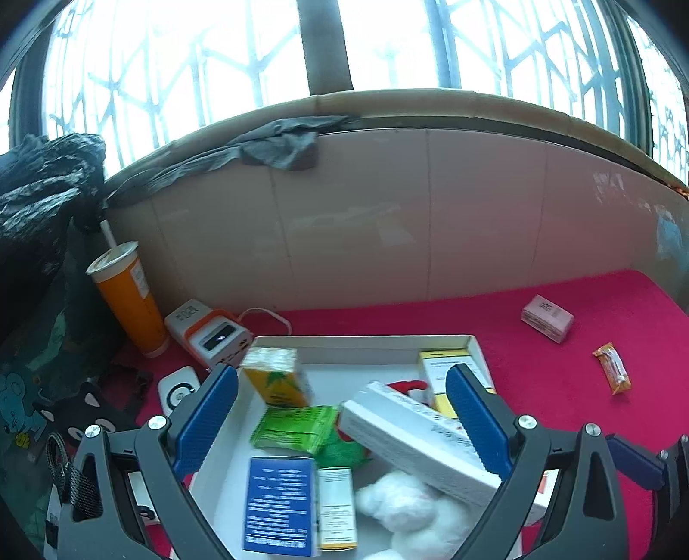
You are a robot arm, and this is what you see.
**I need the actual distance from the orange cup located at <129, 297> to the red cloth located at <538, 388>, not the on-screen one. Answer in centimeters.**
Around 51.5 cm.

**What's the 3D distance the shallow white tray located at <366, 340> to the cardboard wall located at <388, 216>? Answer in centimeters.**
Around 15.6 cm.

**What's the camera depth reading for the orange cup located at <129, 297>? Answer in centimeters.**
Around 27.0 cm.

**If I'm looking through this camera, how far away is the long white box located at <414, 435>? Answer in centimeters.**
Around 14.7 cm.

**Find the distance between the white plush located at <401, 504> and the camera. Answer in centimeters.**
Around 11.7 cm.

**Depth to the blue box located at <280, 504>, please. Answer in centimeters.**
Around 13.0 cm.

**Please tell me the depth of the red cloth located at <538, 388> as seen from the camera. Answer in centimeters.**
Around 22.1 cm.

